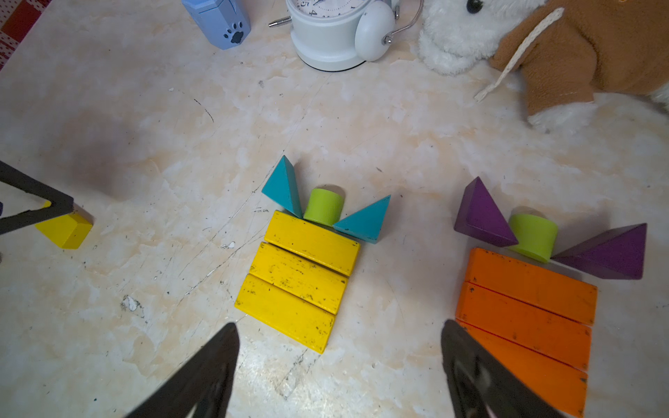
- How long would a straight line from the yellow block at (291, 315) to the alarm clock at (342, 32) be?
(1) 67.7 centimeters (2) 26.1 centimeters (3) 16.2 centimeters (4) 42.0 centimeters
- 2
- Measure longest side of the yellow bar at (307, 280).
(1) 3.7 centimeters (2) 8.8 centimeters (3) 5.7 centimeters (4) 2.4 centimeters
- 2
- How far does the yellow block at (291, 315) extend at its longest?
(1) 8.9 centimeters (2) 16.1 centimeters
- 1
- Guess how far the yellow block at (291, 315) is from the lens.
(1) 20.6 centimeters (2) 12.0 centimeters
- 1
